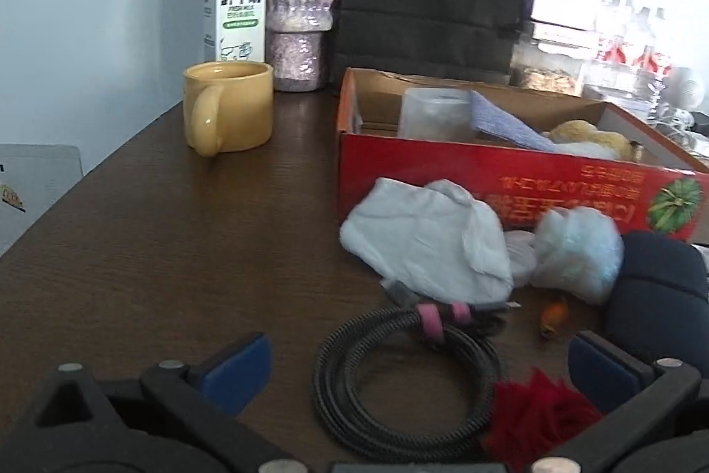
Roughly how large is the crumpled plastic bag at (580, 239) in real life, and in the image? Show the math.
Actual size ≈ 5.5 cm
Edges: (564, 291), (591, 208)
Size in pixels = √((591 - 564)² + (291 - 208)²) = 87 px
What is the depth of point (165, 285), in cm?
25.6
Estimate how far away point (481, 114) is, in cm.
35.6
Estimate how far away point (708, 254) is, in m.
0.343
